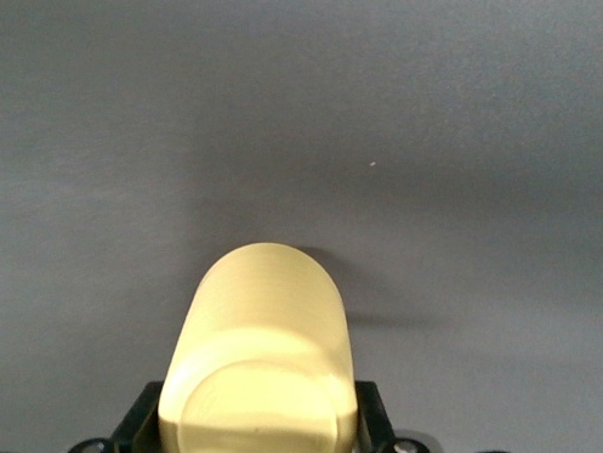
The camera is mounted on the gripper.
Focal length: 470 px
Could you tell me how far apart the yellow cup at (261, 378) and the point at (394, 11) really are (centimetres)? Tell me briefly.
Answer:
The Euclidean distance from the yellow cup at (261, 378) to the point at (394, 11) measures 17.4 cm.
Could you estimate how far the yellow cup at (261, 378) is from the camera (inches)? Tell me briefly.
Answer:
The range from the camera to the yellow cup at (261, 378) is 4.9 in.
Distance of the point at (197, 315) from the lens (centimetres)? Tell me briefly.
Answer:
The point at (197, 315) has a depth from the camera of 15.5 cm.
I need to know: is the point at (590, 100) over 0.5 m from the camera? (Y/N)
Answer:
N
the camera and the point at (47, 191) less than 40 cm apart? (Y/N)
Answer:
Y
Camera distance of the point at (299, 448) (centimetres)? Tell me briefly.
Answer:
From where the picture was taken, the point at (299, 448) is about 12.9 cm away.
